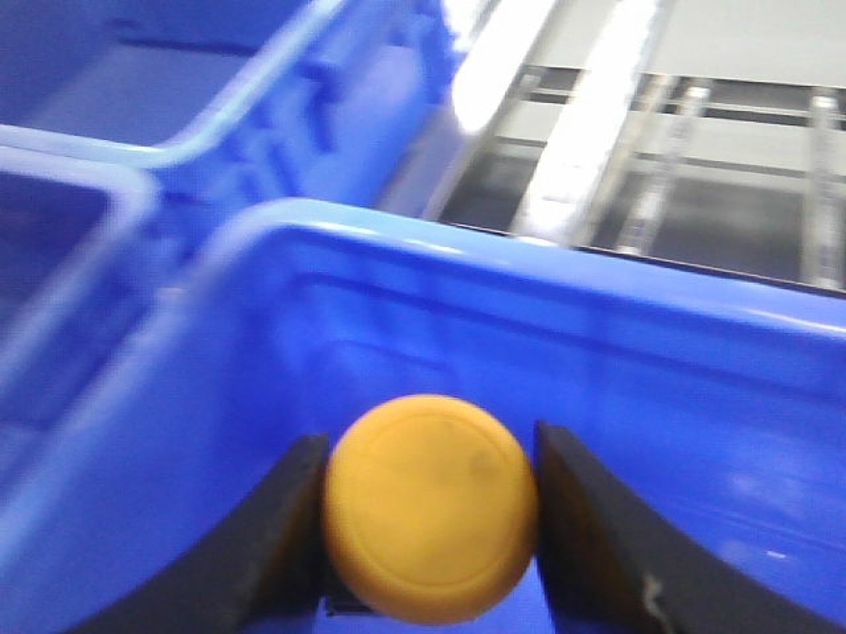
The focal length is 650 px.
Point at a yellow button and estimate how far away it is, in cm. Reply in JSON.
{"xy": [430, 498], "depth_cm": 10.6}
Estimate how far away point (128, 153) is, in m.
0.30
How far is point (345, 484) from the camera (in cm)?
10.2
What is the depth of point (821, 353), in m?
0.19
